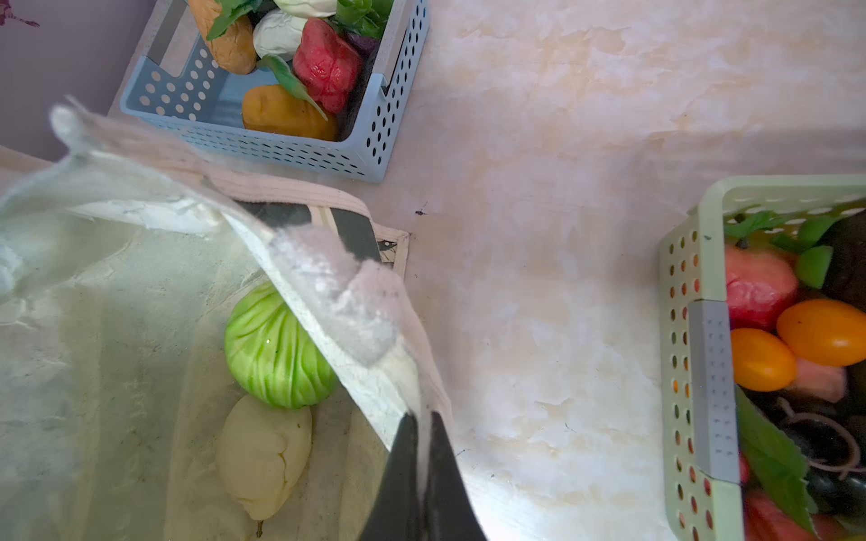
| the pale cream toy vegetable at (266, 438) - width | 61 mm |
| shallower of the pale cream toy vegetable at (266, 438) and the pale green basket | The pale green basket |
| viewer distance to the round green plastic cabbage | 203 mm |
